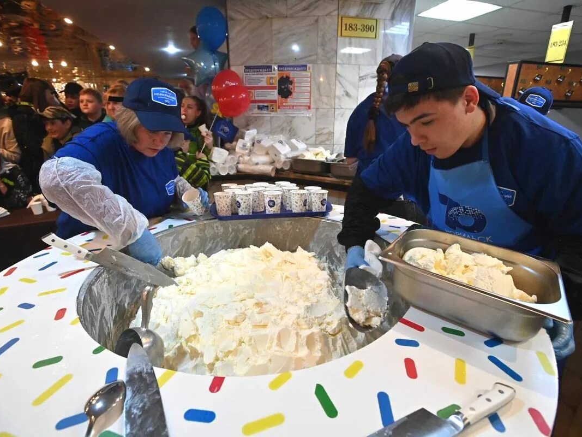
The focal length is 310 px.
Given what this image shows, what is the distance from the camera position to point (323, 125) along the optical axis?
13.8 ft

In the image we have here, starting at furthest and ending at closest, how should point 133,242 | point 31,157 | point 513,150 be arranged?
point 31,157
point 133,242
point 513,150

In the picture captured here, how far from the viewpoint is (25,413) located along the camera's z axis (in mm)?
586

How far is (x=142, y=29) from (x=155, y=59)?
101 cm

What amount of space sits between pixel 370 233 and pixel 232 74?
3.17 metres

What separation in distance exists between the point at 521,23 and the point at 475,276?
20.2 feet

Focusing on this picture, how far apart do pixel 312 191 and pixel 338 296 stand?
637 mm

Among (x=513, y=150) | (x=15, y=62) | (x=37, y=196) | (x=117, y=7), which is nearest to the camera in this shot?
(x=513, y=150)

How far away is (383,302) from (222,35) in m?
3.93

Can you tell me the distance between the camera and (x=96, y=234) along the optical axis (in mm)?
1481

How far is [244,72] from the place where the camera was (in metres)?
4.14

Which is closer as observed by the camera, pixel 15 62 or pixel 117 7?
pixel 117 7

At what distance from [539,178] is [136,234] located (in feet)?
4.89

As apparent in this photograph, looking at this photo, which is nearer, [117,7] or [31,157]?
[31,157]

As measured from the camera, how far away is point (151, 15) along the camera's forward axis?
16.6 feet

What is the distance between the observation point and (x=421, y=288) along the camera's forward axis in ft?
2.69

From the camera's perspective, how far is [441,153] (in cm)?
112

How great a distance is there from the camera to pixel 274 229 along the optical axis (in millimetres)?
1798

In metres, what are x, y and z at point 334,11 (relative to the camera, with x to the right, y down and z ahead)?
(0.52, -2.49, 3.75)

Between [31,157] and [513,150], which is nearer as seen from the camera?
[513,150]

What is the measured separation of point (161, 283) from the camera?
127 centimetres

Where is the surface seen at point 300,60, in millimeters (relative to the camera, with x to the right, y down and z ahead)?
(121, -2011, 3977)

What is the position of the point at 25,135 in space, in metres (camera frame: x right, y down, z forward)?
(-2.71, -0.84, 3.24)
